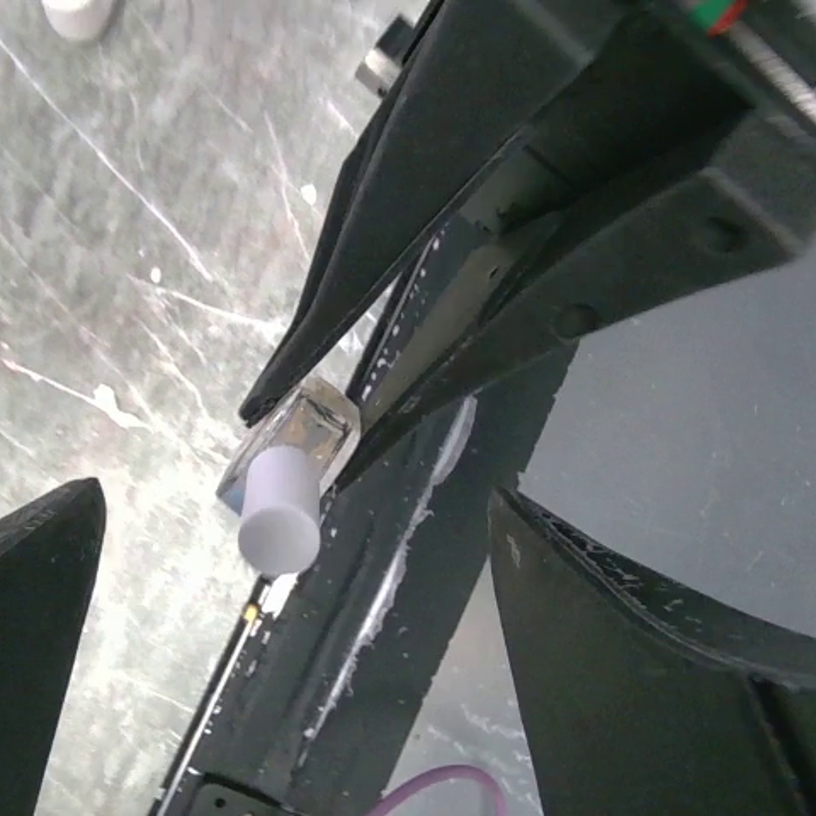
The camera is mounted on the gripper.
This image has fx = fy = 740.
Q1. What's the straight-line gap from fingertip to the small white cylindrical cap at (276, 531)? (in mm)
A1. 15 millimetres.

